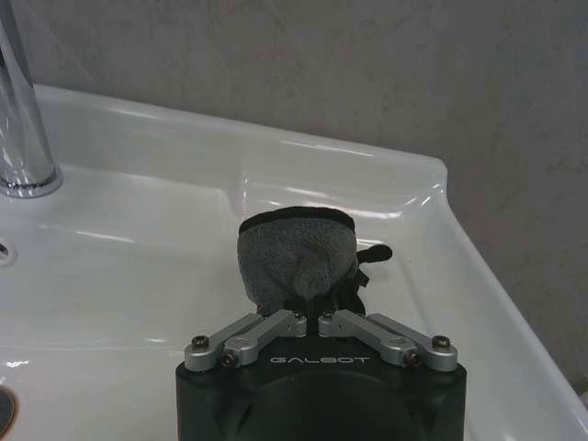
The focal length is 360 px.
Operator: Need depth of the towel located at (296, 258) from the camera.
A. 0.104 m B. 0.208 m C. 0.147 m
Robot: B
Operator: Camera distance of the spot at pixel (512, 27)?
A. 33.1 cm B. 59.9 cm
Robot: A
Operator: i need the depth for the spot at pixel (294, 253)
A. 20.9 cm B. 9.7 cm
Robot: A
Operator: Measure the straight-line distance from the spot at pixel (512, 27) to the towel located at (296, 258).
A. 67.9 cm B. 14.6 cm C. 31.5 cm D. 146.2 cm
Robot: C
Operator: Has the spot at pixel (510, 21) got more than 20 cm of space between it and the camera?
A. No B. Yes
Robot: B
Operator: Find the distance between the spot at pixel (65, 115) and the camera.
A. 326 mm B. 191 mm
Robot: A
